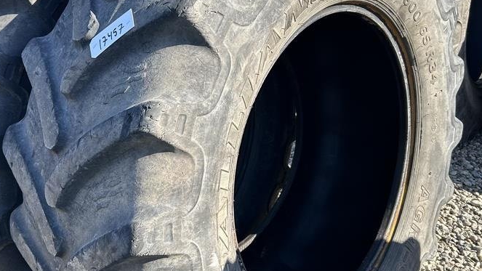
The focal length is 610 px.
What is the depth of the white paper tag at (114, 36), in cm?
149.7
